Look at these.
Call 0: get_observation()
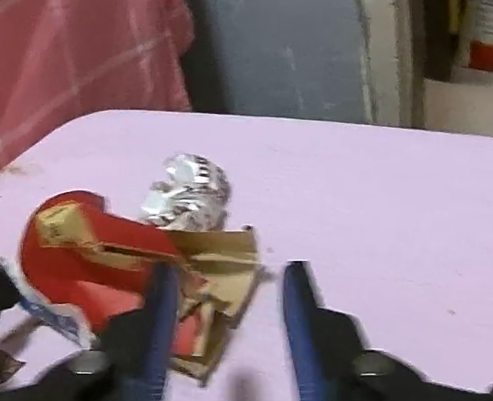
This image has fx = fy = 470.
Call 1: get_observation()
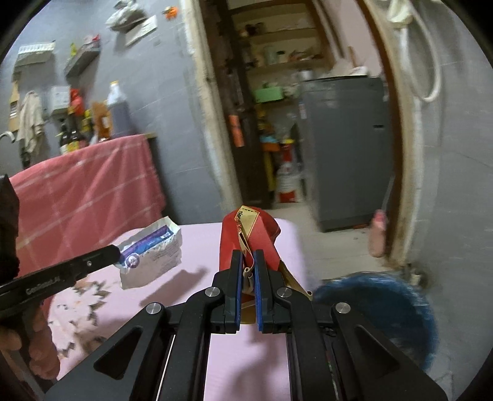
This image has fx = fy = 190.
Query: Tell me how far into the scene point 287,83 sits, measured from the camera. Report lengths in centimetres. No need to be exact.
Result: 149
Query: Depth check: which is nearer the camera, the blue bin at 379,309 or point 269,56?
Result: blue bin at 379,309
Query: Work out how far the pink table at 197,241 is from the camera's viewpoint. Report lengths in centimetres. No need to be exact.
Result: 34
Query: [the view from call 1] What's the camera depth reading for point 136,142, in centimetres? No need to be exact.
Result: 52
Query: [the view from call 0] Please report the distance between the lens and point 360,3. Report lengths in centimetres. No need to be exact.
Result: 51
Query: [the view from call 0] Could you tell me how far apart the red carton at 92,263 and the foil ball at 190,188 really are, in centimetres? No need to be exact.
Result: 8
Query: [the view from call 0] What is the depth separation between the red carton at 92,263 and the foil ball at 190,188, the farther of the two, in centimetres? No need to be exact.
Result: 7
